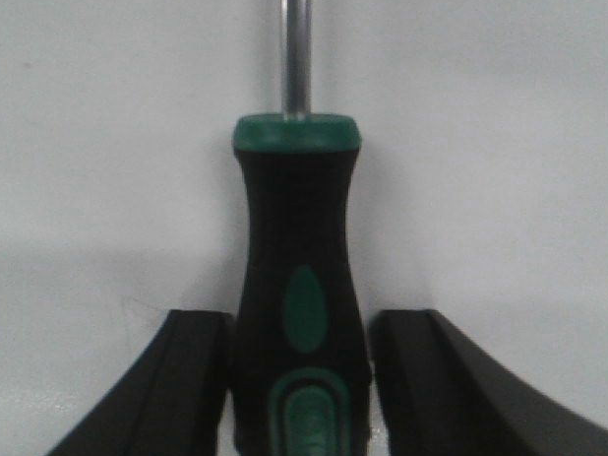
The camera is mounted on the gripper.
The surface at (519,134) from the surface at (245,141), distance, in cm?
My estimate is 6.2 centimeters.
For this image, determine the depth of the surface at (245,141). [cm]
The surface at (245,141) sits about 9.2 centimeters away.
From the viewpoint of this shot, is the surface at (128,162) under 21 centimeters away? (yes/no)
yes
